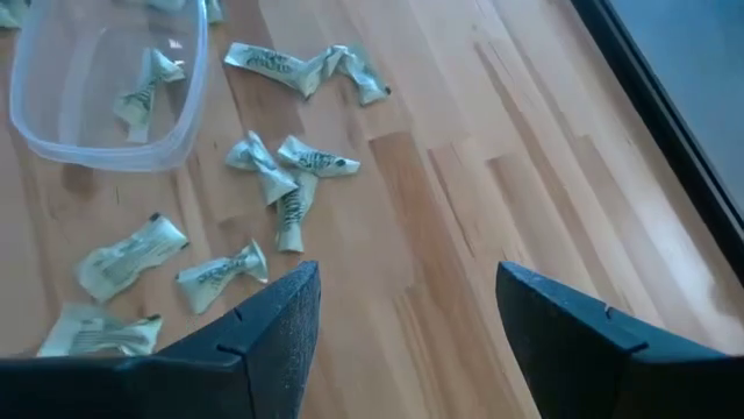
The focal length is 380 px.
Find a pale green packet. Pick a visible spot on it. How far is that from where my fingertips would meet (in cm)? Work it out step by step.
Where the fingertips would meet: pixel (413, 275), depth ≈ 10.9 cm
Pale green packet: pixel (86, 332), depth ≈ 22.1 cm
Ahead = object depth − fingertip depth = 22.1 − 10.9 = 11.2 cm
Right of the fingertips ≈ -18.3 cm
Down from the fingertips ≈ 5.3 cm
Total distance = √(ahead² + right² + down²) = √(11.2² + (-18.3)² + 5.3²) = 22.1 cm
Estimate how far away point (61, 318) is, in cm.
22.2
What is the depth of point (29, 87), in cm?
25.9
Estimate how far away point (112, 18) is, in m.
0.287
